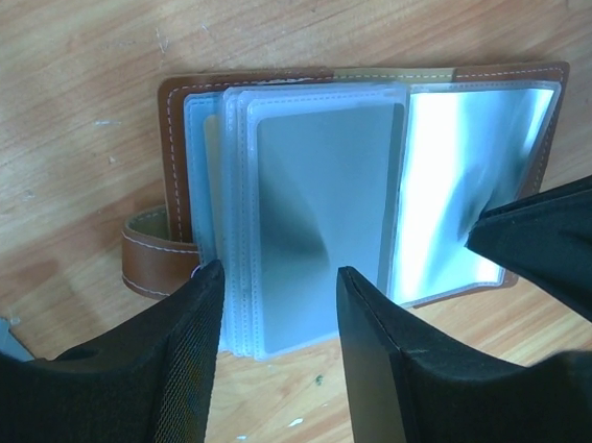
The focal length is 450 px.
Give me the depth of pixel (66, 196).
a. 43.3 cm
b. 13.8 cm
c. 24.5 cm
b
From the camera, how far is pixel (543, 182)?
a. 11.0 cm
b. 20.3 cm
b
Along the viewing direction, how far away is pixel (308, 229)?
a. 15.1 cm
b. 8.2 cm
a
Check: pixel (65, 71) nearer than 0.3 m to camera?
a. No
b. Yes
b
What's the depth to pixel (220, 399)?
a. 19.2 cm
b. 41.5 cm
a
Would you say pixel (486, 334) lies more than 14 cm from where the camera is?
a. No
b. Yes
b
